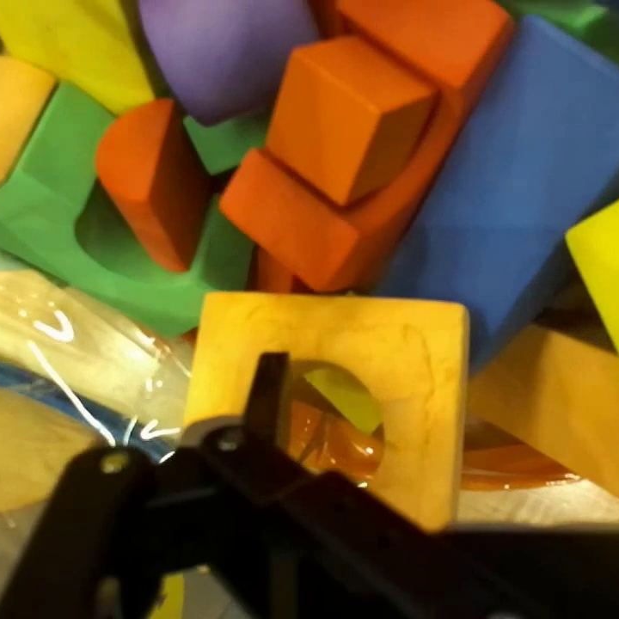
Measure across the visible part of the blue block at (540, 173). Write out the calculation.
Real size ≈ 6.9 cm
Edges: (467, 306), (605, 58)
Size in pixels = √((605 - 467)² + (306 - 58)²) = 284 px
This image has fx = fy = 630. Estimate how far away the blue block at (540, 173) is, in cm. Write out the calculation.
Depth = focal length · real size / size in pixels = 630 · 6.9 / 284 = 15.3 cm
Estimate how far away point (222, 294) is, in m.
0.18
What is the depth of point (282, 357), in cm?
14.8
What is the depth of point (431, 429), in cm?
16.0
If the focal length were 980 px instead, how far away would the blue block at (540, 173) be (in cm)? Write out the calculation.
Depth = focal length · real size / size in pixels = 980 · 6.9 / 284 = 23.8 cm
